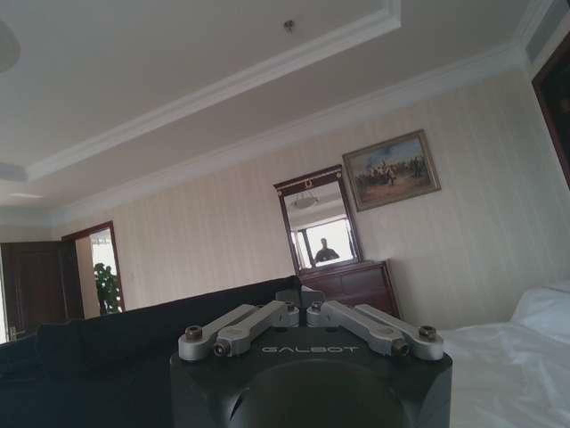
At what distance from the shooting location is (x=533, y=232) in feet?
9.57

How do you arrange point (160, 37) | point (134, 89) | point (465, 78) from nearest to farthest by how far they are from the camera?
point (160, 37) → point (134, 89) → point (465, 78)

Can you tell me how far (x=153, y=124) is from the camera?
123.55 inches

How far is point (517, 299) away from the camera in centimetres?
289.9

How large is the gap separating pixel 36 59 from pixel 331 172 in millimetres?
2492

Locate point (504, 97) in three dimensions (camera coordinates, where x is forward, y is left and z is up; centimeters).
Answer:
(306.7, -198.7, 105.4)

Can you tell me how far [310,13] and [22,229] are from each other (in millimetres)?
4419

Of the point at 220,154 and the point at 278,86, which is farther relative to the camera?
the point at 220,154

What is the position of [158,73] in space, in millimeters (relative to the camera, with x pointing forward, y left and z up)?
(2591, 917, 1067)

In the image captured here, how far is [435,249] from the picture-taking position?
10.427 feet

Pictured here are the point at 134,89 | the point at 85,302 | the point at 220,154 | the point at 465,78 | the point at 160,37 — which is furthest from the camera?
the point at 85,302

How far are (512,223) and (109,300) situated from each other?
183.41 inches

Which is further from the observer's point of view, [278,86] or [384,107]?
[384,107]

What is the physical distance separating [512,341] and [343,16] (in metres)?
2.26

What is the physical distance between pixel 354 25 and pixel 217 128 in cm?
158.3

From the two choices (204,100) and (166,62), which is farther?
(204,100)

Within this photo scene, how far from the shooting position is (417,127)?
330.5cm

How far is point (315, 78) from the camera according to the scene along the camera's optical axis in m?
2.91

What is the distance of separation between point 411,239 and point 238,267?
1833 millimetres

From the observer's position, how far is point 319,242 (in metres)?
3.52

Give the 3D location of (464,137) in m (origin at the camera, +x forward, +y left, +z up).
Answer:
(3.156, -1.673, 0.716)

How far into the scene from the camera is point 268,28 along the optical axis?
2375 millimetres

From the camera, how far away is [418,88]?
3322 millimetres
